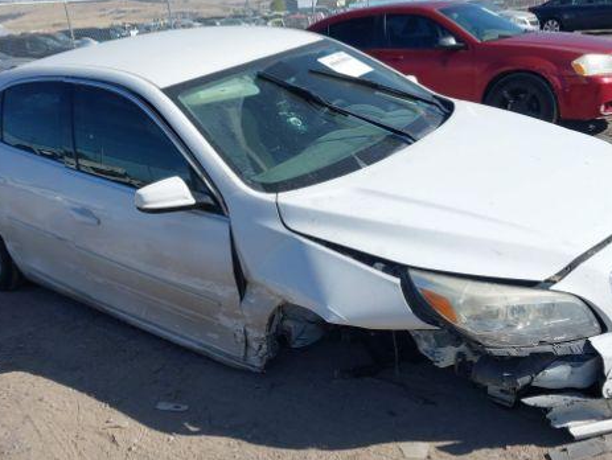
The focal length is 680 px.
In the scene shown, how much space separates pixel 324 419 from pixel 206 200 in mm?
1147

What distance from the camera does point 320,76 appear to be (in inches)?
152

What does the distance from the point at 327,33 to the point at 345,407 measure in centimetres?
695

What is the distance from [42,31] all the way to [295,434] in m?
15.1

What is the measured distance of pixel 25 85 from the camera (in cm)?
427

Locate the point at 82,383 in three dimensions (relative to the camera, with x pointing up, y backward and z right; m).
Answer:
(-0.82, -3.65, -1.19)

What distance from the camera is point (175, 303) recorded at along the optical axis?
3.46 m

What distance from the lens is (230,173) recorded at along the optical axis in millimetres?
3072

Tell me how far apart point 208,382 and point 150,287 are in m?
0.58

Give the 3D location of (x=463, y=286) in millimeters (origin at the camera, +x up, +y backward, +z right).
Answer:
(-211, -2524, 592)

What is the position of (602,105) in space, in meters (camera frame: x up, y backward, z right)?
(1.34, -7.13, 3.17)

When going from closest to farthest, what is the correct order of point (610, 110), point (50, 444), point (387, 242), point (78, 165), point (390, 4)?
1. point (387, 242)
2. point (50, 444)
3. point (78, 165)
4. point (610, 110)
5. point (390, 4)

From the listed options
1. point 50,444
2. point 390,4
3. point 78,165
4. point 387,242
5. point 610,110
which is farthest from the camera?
point 390,4

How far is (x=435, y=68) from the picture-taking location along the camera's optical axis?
8107mm

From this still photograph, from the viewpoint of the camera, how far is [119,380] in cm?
364

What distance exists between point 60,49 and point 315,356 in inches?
553

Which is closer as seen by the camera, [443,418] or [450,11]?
[443,418]

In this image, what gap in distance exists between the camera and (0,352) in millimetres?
4073

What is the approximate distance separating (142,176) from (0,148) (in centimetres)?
146

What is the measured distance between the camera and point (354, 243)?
2692 millimetres

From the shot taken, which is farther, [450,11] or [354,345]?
[450,11]

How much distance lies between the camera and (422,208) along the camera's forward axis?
2.75 meters

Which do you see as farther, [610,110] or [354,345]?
[610,110]
